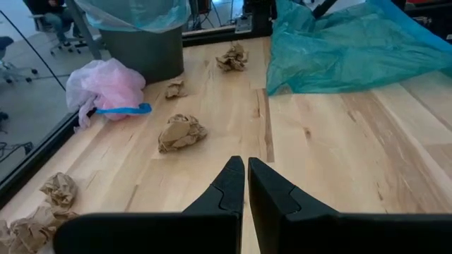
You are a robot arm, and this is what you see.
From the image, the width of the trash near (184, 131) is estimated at 0.060 meters.
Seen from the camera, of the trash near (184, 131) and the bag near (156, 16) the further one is the bag.
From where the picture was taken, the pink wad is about 0.402 meters away.
